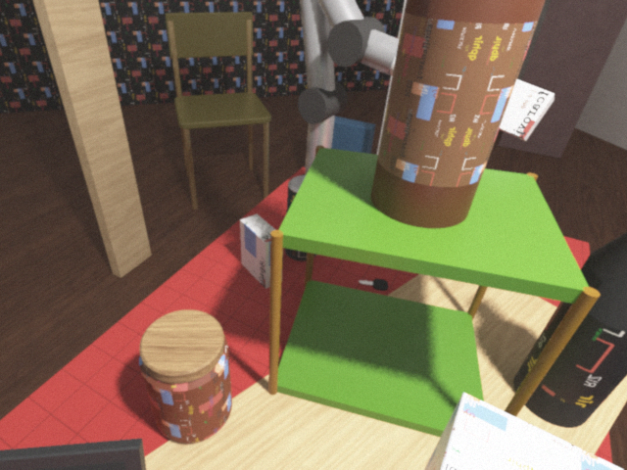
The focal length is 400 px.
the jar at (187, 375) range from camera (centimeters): 33.6
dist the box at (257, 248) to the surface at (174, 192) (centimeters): 173.7
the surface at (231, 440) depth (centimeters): 40.7
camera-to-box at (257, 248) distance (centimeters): 57.1
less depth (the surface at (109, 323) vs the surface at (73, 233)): surface at (109, 323)
